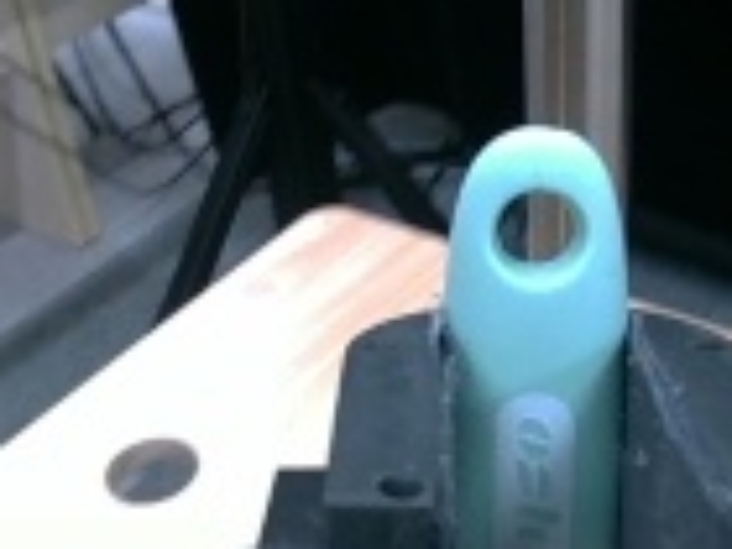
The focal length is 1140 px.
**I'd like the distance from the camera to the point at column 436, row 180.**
1.9 metres

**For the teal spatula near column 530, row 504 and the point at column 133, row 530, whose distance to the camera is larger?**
The point at column 133, row 530

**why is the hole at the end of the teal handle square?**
it's not square, it's round

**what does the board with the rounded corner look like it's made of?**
it looks like it's made of light-coloured wood.

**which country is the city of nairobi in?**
kenya

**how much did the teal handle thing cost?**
can't tell from a photo

